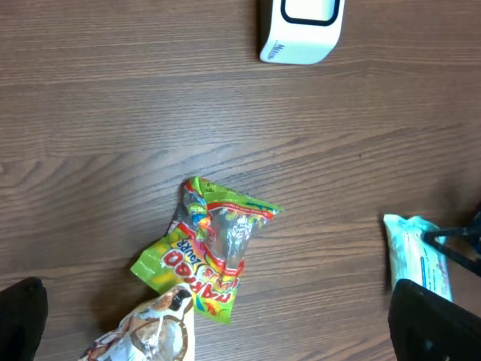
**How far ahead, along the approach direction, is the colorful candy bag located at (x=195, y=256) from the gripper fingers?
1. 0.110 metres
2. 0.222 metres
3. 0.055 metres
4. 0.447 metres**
2.

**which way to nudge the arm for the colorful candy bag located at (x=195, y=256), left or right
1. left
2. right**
1.

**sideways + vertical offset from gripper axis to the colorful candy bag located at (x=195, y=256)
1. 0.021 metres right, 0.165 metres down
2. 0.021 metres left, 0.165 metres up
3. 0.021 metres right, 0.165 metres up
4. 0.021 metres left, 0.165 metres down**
4.

